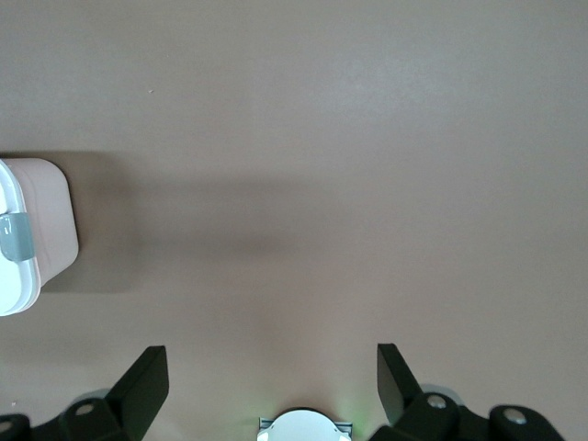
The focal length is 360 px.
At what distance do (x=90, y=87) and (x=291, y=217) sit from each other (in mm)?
381

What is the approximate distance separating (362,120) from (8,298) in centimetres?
56.7

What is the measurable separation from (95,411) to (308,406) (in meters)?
0.679

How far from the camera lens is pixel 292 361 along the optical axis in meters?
0.673

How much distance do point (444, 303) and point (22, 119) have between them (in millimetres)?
775

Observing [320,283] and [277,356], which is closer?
[320,283]

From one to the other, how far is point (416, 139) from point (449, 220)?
0.146 metres

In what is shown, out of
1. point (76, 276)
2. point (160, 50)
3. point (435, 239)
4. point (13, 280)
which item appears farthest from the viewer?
point (76, 276)

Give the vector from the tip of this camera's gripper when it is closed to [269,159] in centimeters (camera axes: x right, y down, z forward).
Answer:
(-3.2, -16.0, 40.8)

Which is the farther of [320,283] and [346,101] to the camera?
[320,283]

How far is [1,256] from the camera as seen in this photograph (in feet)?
1.522

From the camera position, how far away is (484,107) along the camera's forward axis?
530 mm

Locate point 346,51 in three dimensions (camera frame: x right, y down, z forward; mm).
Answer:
(75, -251, 521)

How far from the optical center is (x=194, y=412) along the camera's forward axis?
2.372 ft

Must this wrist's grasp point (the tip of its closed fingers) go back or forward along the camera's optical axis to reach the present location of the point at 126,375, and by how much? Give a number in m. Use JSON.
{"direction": "back", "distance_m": 0.039}

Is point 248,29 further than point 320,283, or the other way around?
point 320,283

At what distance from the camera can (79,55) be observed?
0.547m

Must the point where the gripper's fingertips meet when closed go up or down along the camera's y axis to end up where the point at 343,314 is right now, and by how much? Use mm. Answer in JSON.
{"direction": "down", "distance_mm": 107}

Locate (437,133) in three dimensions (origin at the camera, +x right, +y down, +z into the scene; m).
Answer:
(0.217, -0.136, 0.544)

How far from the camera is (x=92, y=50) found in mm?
544

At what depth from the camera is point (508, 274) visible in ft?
1.961

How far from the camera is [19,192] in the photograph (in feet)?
1.529

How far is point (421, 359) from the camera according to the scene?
2.144 ft

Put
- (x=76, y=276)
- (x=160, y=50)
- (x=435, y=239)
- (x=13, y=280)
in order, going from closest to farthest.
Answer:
(x=13, y=280)
(x=160, y=50)
(x=435, y=239)
(x=76, y=276)

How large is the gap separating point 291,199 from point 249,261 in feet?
0.438

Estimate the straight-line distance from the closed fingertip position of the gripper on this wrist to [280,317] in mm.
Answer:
498

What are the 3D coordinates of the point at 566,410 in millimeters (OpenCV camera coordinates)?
(507, 353, 662)
